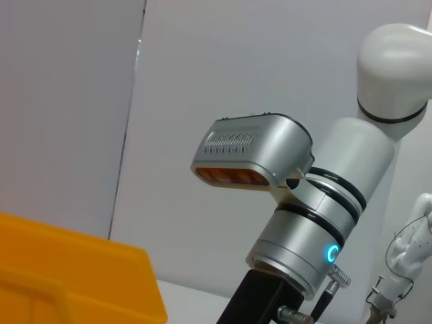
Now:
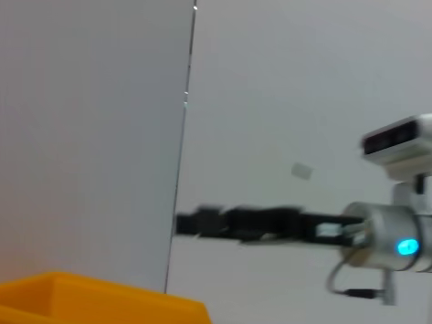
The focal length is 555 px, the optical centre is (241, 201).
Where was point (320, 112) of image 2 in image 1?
[279, 63]
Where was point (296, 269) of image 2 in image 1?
[244, 223]
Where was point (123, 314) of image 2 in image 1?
[59, 258]
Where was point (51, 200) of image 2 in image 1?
out of view
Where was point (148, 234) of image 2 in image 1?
[92, 177]
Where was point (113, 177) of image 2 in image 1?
[56, 113]
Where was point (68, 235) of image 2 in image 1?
[3, 172]
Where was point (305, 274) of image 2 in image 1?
[253, 228]
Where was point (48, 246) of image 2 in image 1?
out of view
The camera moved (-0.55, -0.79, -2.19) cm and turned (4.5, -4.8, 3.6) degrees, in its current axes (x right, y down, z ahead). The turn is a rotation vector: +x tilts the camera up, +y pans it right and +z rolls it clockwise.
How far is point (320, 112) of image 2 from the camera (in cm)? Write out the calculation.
Match in image 1: (279, 63)
Lens distortion: small
Corrected for the turn = (279, 63) rotated by (-4.5, 4.8, -3.6) degrees = (318, 104)
Parallax in y = 104 - 112 = -8 px, too small to triangulate
Estimated depth ≈ 81.7 cm
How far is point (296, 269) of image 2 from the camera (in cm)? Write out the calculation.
Match in image 1: (244, 223)
Lens distortion: small
Corrected for the turn = (244, 223) rotated by (-4.5, 4.8, -3.6) degrees = (294, 265)
Parallax in y = 265 - 269 = -4 px, too small to triangulate
Estimated depth ≈ 84.0 cm
